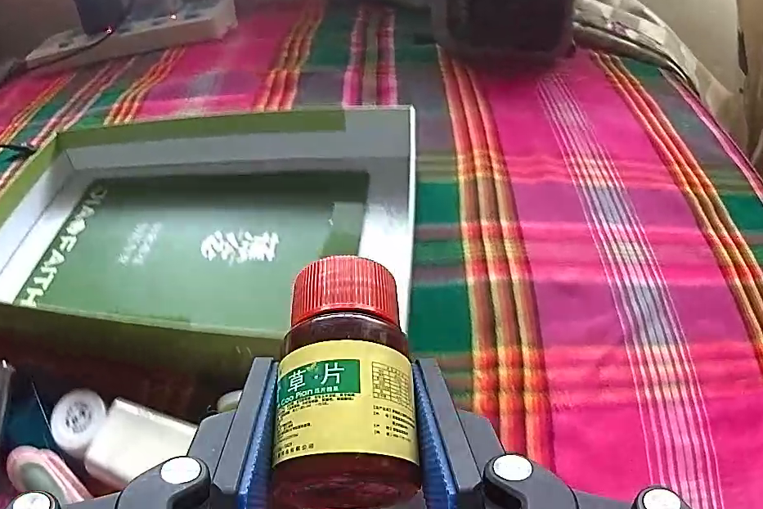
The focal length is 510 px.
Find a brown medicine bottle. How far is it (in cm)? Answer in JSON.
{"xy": [344, 398], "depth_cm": 9.7}
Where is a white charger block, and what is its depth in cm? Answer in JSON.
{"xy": [136, 439], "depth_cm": 16.2}
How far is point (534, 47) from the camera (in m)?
0.356
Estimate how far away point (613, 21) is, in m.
0.395
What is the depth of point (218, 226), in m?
0.263
